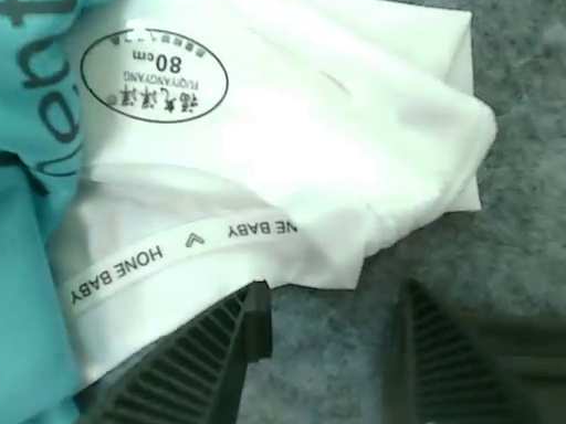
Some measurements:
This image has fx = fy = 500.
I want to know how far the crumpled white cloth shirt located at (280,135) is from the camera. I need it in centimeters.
12.0 centimeters.
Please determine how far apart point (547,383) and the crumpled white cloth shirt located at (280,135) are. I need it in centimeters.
11.1 centimeters.
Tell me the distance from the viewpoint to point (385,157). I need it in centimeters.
11.7 centimeters.
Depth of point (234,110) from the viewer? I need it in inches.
4.7 inches.
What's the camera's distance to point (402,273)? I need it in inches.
5.8 inches.
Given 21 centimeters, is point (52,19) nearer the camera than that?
Yes.
